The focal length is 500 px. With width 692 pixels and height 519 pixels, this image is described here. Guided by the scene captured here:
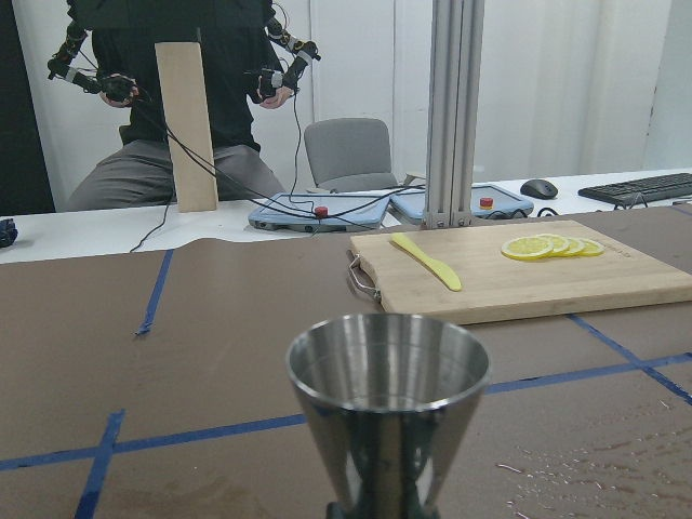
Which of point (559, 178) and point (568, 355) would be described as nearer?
point (568, 355)

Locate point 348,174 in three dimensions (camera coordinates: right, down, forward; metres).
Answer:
(0.009, -0.389, 2.229)

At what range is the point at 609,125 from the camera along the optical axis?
7.940 ft

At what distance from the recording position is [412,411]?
0.416ft

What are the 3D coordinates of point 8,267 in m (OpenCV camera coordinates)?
(-0.432, 0.007, 0.639)

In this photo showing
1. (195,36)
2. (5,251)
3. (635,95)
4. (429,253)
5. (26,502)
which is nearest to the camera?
(26,502)

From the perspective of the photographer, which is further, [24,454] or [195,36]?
[195,36]

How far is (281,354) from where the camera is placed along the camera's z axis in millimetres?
432

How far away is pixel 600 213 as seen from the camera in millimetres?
806

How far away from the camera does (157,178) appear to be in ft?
4.846

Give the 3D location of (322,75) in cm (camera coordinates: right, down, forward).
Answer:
(-11.7, -91.8, 246.5)

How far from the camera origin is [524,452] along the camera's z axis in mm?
315

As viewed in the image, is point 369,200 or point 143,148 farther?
point 143,148

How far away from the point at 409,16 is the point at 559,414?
249.5cm

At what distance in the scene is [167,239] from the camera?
3.497 feet

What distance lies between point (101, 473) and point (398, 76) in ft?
8.292

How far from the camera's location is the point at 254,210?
1272 mm

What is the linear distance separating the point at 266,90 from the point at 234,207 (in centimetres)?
36.4

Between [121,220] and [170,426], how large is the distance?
993 millimetres

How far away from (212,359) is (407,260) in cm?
25.3

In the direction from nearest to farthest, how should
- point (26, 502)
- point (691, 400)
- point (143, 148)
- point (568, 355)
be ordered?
point (26, 502) → point (691, 400) → point (568, 355) → point (143, 148)

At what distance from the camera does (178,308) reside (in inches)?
20.35

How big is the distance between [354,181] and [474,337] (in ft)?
6.853
